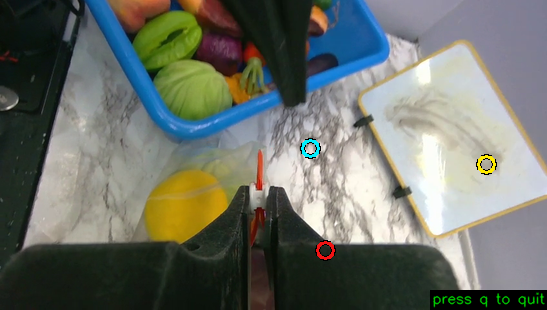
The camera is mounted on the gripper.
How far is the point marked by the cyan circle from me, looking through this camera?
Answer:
0.481 m
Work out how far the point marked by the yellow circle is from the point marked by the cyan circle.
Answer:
0.301 m
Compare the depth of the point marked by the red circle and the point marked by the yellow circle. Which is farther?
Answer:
the point marked by the yellow circle
